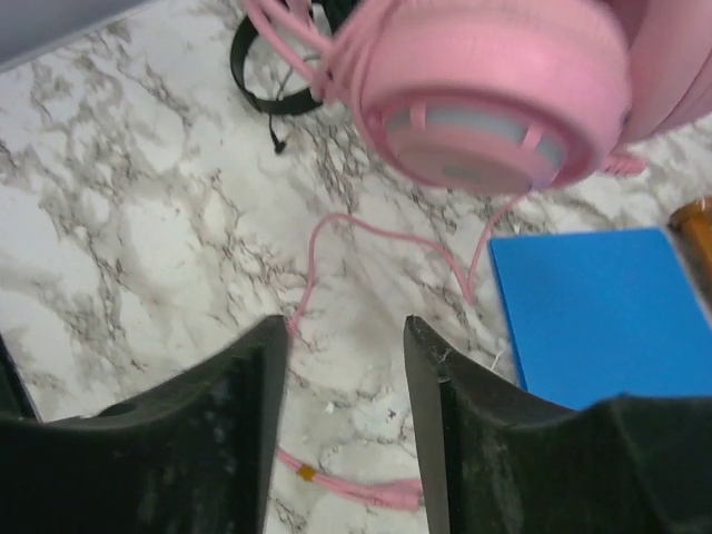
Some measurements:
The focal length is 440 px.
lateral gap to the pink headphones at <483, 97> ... 44 millimetres to the right
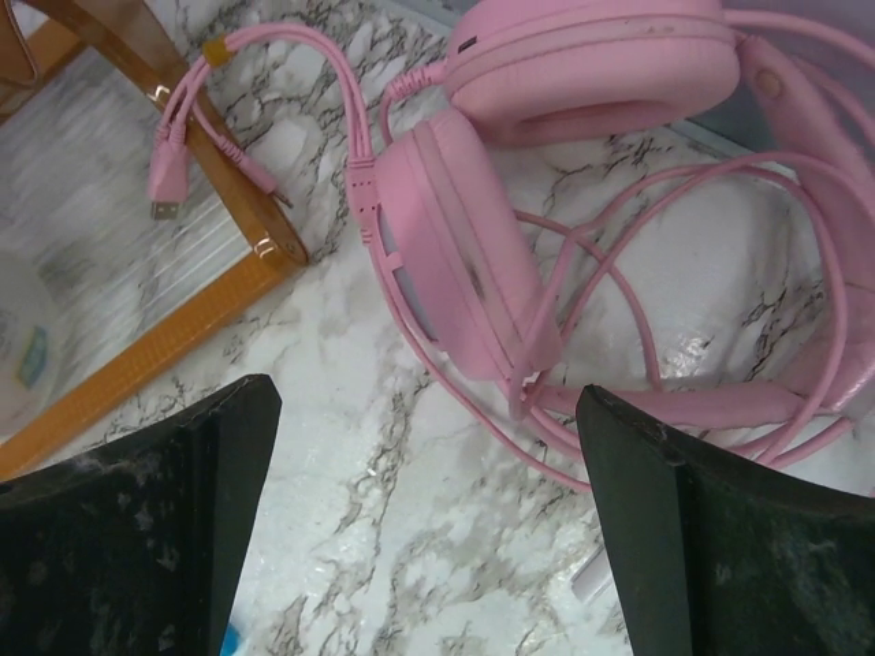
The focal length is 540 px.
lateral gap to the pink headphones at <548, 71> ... 40 millimetres to the right
